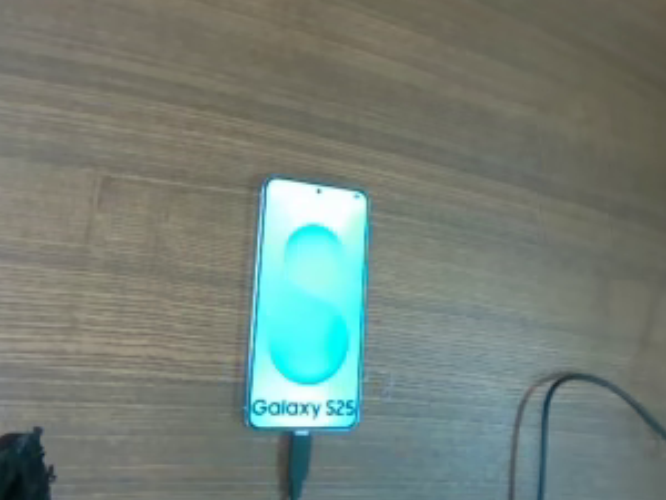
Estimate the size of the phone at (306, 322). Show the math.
Real size ≈ 14.7 cm
Edge pixels: (302, 430), (313, 182)
Size in pixels = √((313 − 302)² + (430 − 182)²) = 248 px
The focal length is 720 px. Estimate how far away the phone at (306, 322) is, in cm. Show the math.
Distance = focal length × real size / size in pixels = 720 × 14.7 / 248 = 42.7 cm
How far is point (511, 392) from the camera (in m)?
0.506
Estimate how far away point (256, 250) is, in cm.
42.5
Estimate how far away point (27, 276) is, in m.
0.361
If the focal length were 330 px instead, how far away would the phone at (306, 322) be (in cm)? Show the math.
Distance = focal length × real size / size in pixels = 330 × 14.7 / 248 = 19.6 cm
